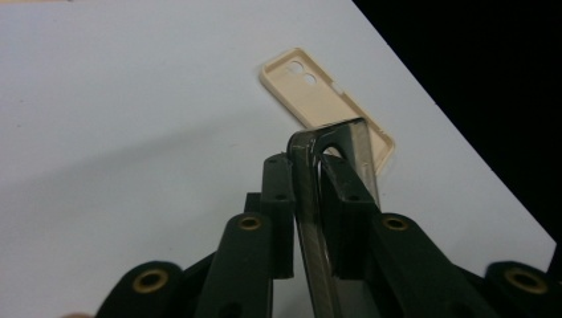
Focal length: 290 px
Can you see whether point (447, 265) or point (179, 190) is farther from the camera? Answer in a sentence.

It would be point (179, 190).

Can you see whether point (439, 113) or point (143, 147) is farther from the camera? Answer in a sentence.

It would be point (439, 113).

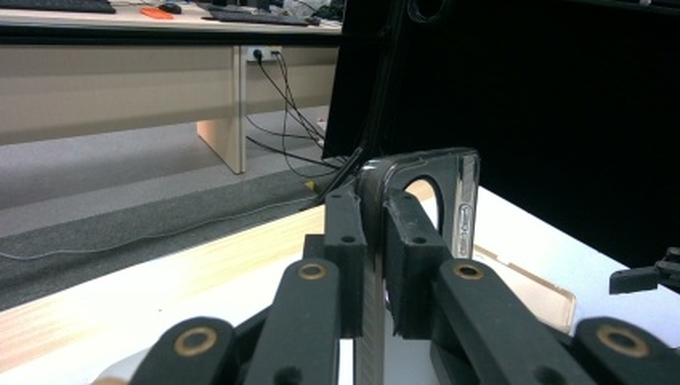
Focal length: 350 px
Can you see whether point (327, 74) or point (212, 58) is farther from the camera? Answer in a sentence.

It would be point (327, 74).

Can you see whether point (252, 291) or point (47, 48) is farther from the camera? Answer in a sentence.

It would be point (47, 48).

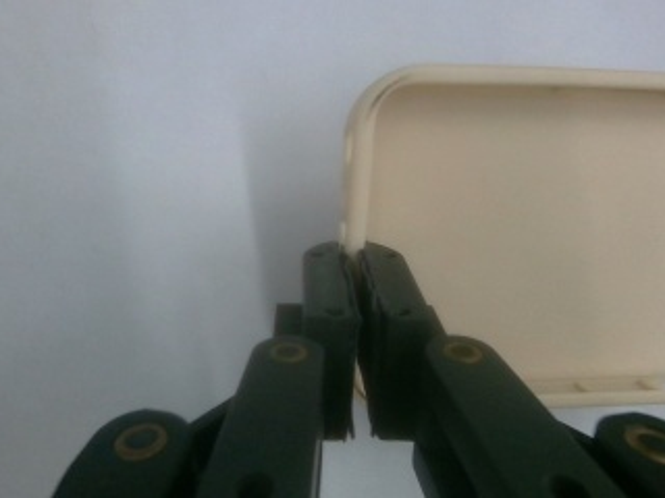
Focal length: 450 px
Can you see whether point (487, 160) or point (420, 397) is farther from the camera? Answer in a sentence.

It would be point (487, 160).

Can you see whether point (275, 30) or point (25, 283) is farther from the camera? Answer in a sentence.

It would be point (275, 30).

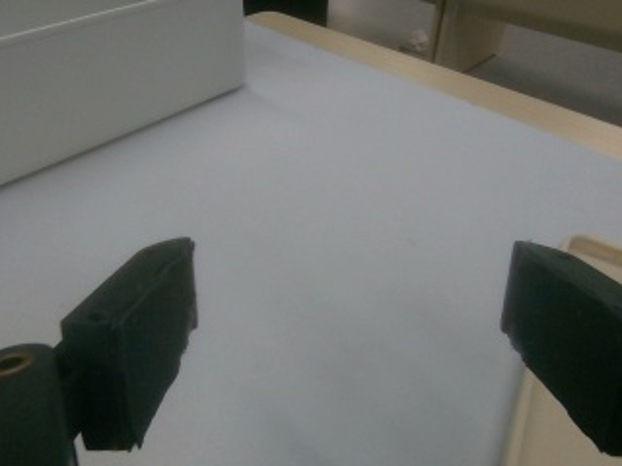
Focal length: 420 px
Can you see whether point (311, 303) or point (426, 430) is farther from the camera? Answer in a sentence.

It would be point (311, 303).

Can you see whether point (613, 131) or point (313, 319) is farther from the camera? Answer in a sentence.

It would be point (613, 131).

